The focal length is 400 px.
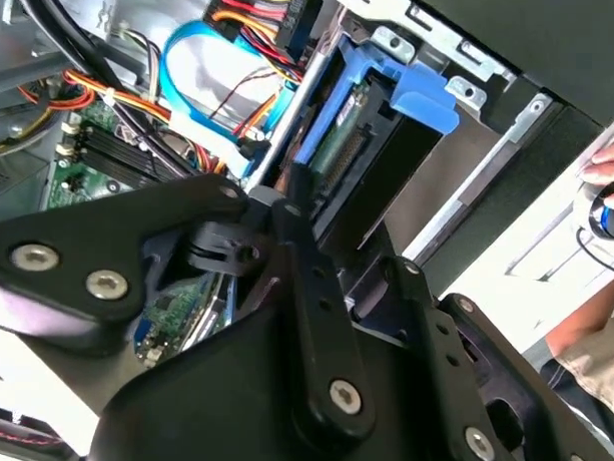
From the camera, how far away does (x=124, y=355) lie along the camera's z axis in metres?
0.068

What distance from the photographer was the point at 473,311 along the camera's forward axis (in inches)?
4.55

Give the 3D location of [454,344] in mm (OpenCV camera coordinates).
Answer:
(33, 26, 90)

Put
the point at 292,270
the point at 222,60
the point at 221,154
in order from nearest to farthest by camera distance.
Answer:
the point at 292,270, the point at 221,154, the point at 222,60

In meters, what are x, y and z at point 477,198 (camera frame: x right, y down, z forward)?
(0.071, -0.013, 0.165)

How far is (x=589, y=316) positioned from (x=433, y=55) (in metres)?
0.527

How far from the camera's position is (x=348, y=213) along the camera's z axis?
134 millimetres

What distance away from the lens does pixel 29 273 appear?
0.062 meters

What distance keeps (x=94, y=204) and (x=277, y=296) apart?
44 mm

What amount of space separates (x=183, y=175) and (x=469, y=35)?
7.55 inches

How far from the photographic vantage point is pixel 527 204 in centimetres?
16.1

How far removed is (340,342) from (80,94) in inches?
11.85

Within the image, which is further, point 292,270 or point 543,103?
point 543,103

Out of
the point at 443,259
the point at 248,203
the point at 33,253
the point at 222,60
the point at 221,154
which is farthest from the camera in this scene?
the point at 222,60

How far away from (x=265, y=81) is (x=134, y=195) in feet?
0.792

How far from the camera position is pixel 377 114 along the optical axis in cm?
12.4

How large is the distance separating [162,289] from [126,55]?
26.4cm

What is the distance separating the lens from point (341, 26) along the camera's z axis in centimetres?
15.5

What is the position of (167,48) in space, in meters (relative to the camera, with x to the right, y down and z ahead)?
(-0.055, -0.072, 0.155)

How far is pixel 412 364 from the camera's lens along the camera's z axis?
3.46 inches

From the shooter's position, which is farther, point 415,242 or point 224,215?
point 415,242

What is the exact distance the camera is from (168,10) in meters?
0.283

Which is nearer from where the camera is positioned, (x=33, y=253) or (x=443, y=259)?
(x=33, y=253)
